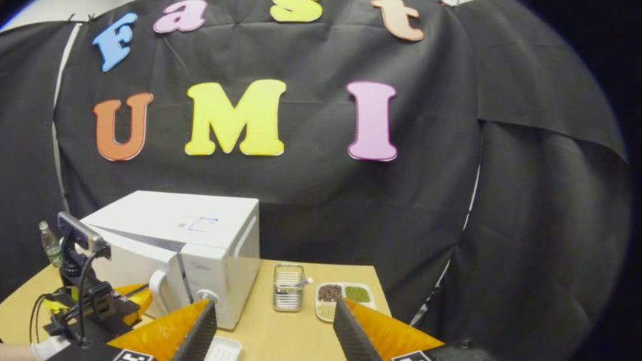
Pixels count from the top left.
From the viewpoint of this photo, the small metal basket at <287, 287> is 48.6 cm away.
In camera coordinates, the surface at <468, 204> has a depth of 80.0 cm.
The estimated depth of the surface at <325, 205> from the camera is 79.3 cm.
From the camera's viewpoint, the farther of the surface at <424, 152> and the surface at <162, 275> is the surface at <424, 152>.
The surface at <251, 319> sits 44.3 cm from the camera.
The estimated distance from the small metal basket at <287, 287> to the surface at <262, 226> is 35.0 cm.
